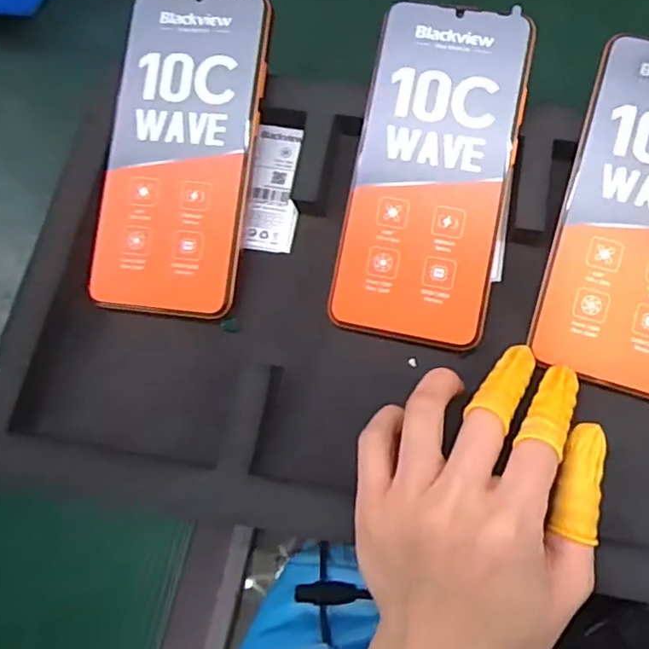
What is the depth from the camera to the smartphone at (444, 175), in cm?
31.0
